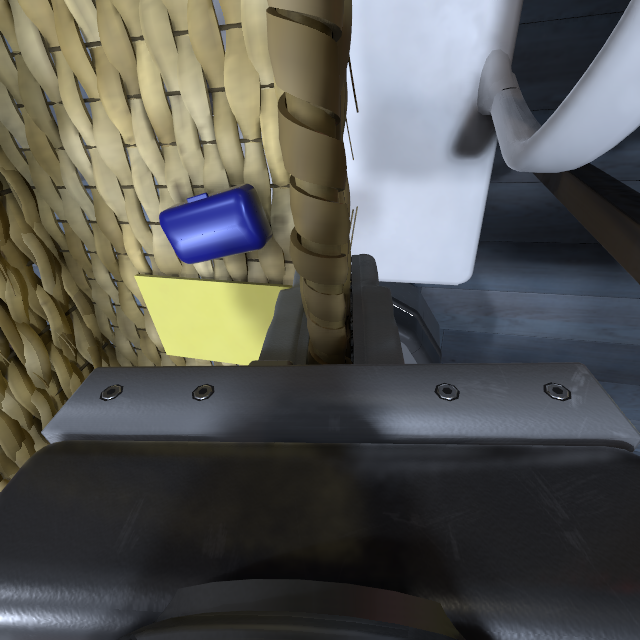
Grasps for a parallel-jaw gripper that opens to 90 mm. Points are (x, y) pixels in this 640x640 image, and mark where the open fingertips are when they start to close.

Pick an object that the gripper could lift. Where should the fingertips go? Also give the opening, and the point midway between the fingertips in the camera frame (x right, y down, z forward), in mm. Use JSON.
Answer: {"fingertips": [[195, 170], [239, 265]], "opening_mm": 60, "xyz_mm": [-61, -60, 212]}

